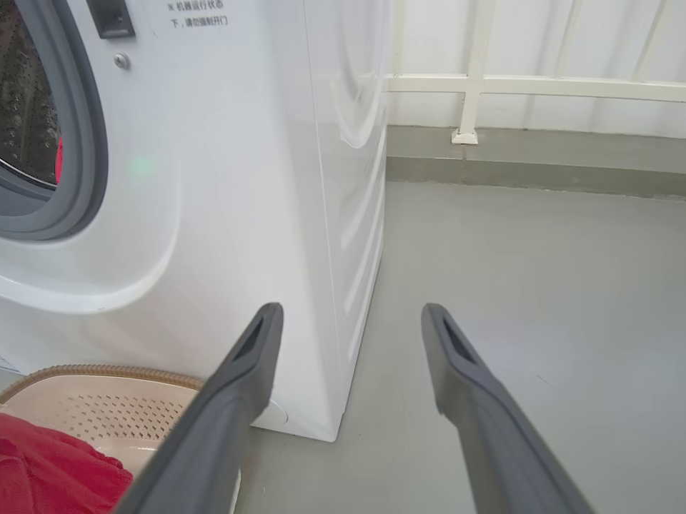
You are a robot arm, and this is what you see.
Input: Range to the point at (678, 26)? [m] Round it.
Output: 0.71 m.
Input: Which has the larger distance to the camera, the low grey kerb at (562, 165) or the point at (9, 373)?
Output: The low grey kerb at (562, 165).
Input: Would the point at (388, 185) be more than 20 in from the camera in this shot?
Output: Yes.
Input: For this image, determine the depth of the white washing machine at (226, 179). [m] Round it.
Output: 0.20 m.
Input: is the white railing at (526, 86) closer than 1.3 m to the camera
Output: Yes.
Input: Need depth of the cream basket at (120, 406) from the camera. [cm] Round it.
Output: 41 cm.
